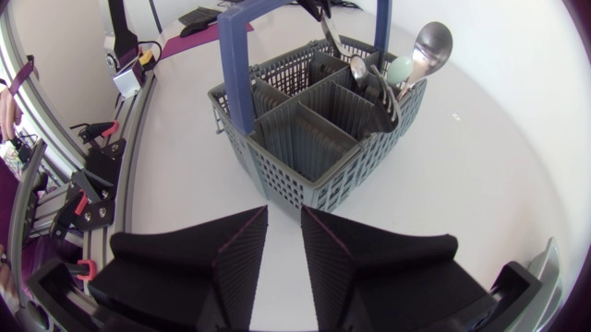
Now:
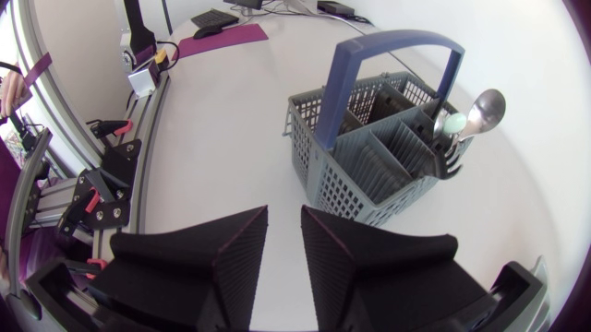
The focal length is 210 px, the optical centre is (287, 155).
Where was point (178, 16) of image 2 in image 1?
[167, 17]
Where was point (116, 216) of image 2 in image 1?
[102, 215]
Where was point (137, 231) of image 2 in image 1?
[124, 230]
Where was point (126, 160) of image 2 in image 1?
[110, 160]
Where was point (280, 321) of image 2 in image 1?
[267, 319]
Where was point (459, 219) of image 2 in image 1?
[461, 202]
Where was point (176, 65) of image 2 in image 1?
[162, 63]
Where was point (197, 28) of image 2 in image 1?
[183, 26]
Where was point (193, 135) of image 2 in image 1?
[177, 130]
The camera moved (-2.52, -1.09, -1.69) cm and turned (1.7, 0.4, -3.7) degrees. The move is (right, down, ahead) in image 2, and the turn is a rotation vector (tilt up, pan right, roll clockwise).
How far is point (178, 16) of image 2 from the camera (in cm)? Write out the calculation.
In image 1: (167, 17)
Lens distortion: too large to triangulate
Estimated depth ≈ 198.2 cm
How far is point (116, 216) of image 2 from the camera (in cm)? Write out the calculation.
In image 1: (102, 215)
Lens distortion: too large to triangulate
Estimated depth ≈ 20.5 cm
